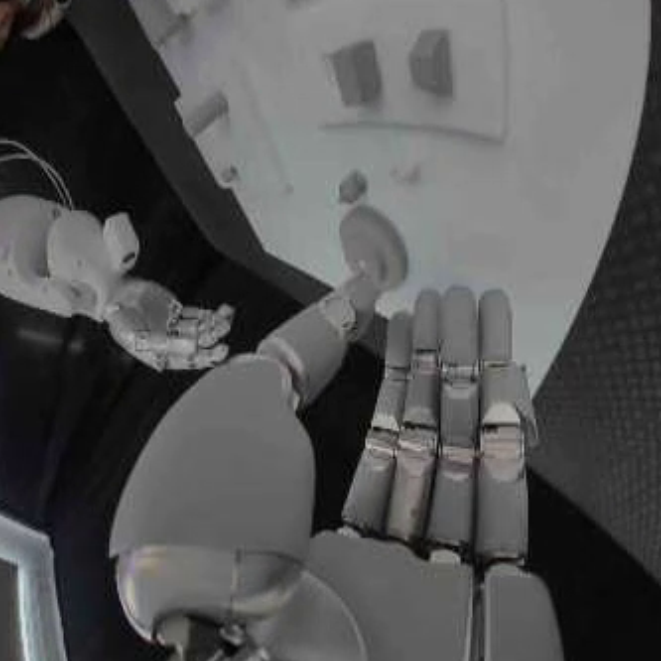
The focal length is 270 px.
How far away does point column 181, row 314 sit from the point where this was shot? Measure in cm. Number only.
34.3
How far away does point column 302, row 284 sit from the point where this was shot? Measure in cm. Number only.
41.5
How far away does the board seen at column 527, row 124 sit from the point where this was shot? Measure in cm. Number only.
8.4
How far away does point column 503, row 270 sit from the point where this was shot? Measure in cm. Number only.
14.1
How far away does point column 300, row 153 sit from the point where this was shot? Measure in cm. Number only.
20.3
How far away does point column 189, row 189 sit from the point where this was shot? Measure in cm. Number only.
50.6
